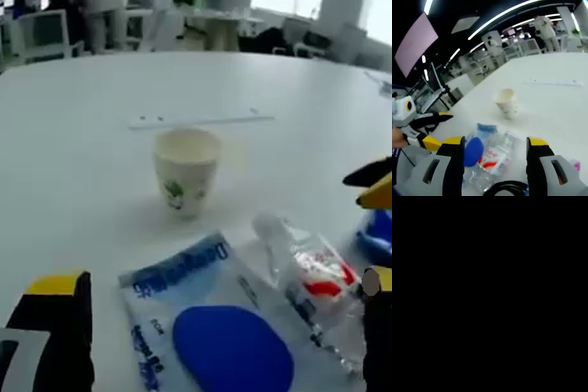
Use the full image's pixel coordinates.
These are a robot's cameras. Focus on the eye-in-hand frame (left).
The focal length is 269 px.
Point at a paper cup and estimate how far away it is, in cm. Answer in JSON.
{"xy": [187, 171], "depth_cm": 24.6}
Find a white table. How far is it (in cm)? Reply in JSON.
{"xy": [42, 177], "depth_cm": 30.9}
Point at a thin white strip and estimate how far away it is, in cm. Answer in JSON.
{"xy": [199, 117], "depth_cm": 50.1}
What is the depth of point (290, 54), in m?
2.389
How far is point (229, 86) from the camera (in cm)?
67.8
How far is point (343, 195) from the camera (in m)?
0.359
